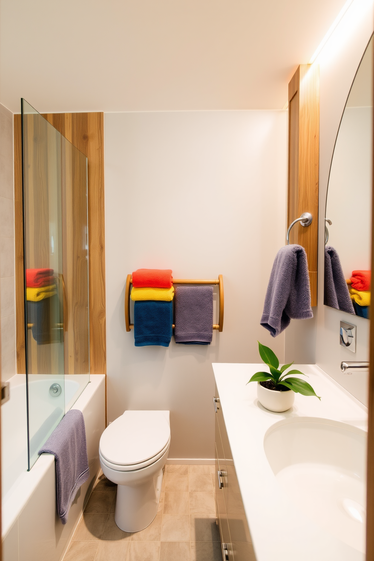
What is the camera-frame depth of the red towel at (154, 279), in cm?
189.7
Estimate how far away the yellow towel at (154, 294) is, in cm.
190.5
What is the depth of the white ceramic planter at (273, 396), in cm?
109.1
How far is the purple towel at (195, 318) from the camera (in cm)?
198.7
